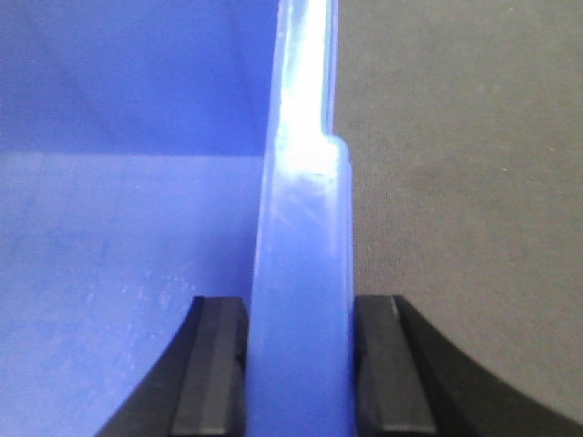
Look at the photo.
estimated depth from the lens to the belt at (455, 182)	46 cm
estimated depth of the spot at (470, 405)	7 cm
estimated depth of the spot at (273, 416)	9 cm
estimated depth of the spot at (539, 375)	35 cm
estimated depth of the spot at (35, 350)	27 cm
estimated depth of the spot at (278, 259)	11 cm
